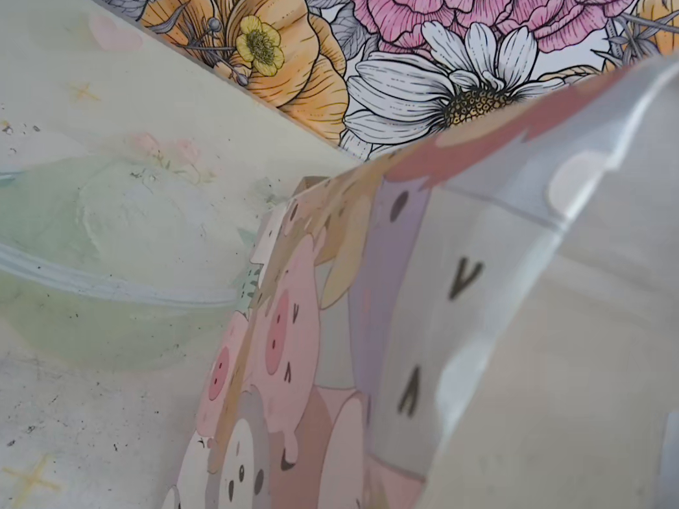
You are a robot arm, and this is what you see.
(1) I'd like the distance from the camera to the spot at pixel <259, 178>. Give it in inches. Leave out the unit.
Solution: 19.5
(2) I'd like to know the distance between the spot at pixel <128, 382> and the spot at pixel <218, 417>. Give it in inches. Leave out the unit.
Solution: 5.4
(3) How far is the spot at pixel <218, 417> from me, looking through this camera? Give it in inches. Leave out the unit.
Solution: 9.0
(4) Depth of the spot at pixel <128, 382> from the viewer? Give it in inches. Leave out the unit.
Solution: 13.0
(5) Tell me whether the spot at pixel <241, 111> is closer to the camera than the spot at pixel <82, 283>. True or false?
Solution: False.
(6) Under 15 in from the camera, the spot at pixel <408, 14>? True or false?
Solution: False.
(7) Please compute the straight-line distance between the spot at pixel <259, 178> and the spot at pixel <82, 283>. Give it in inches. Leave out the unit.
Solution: 8.2
